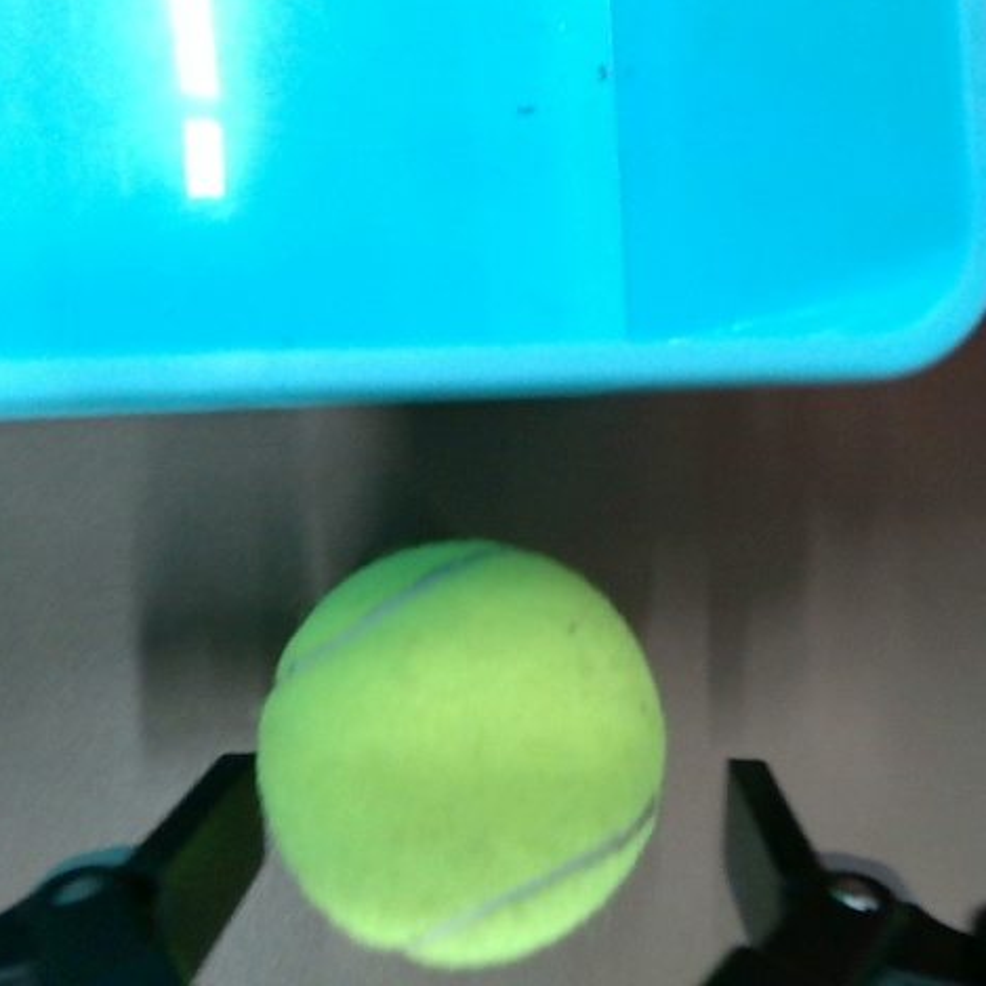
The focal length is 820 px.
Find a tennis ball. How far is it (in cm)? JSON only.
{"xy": [459, 759], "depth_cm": 11.3}
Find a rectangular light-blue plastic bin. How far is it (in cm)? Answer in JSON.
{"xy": [169, 192], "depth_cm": 16.4}
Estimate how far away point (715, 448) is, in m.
0.181
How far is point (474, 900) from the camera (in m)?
0.112
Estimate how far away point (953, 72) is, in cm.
7.4
